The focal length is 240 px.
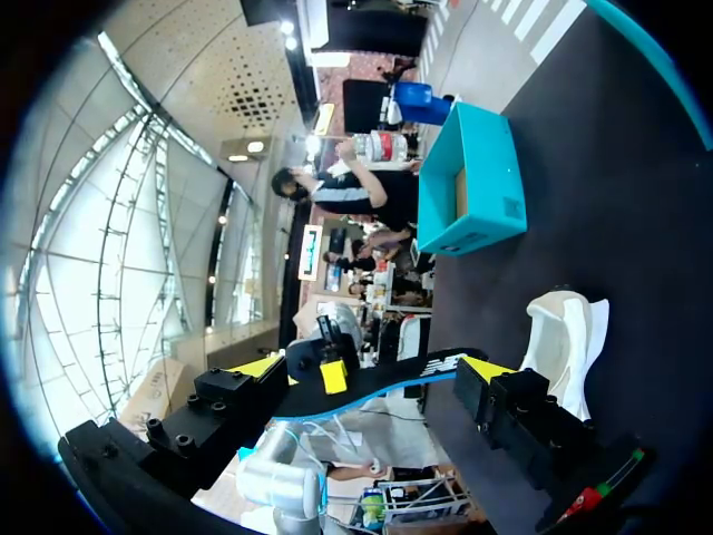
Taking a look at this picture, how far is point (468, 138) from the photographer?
391mm

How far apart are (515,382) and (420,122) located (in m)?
3.474

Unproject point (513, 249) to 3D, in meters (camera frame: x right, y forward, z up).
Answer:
(0.301, 0.436, 0.054)

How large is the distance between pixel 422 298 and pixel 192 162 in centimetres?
580.6

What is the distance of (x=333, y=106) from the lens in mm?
5267

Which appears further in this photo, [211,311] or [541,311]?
[211,311]

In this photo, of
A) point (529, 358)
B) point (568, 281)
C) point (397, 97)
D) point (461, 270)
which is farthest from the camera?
point (397, 97)

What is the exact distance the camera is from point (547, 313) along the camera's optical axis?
20.6 centimetres

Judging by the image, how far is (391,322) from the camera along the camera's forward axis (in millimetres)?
1542

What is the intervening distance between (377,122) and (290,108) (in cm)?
247.2

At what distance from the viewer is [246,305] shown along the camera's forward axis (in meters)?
6.332

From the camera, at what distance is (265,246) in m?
6.731

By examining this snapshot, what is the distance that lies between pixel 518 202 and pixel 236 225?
680.3cm

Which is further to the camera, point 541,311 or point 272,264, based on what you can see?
point 272,264

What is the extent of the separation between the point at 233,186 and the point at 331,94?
3824 mm

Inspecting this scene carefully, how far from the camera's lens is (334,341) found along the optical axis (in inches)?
12.29

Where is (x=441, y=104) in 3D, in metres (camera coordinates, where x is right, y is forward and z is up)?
(0.937, 2.460, 2.297)

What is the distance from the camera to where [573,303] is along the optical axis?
195 mm

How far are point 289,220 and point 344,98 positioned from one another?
13.634ft

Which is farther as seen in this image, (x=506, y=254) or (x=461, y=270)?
(x=461, y=270)

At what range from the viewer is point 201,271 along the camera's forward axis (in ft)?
15.324

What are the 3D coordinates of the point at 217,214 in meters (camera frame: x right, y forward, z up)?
(-4.054, 5.057, 1.570)

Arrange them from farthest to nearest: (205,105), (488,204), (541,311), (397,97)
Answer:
(205,105)
(397,97)
(488,204)
(541,311)
